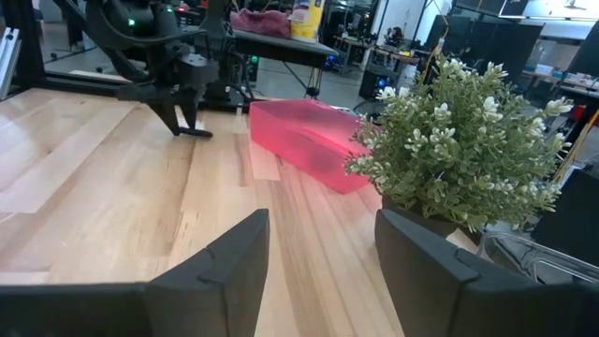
In this picture, the plant is left of the gripper or right? Tell me briefly.
Answer: Right.
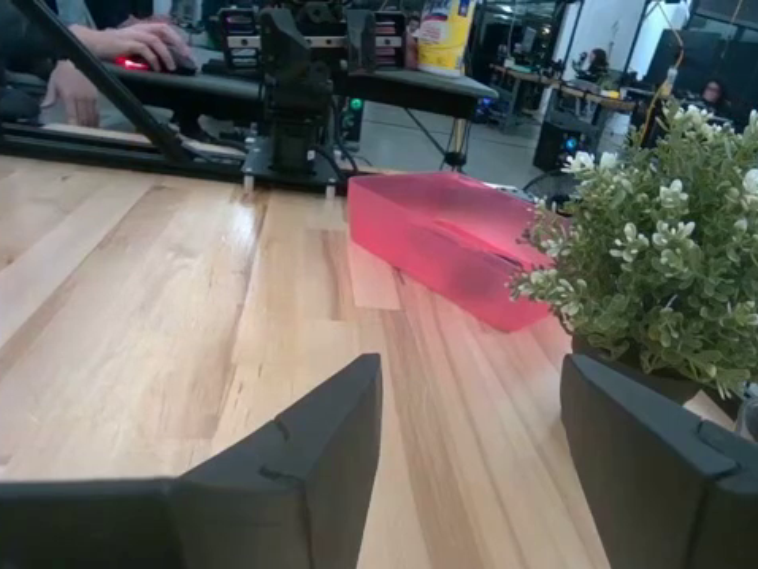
In this picture, the plant is left of the gripper or right? Tell me briefly.
Answer: Right.
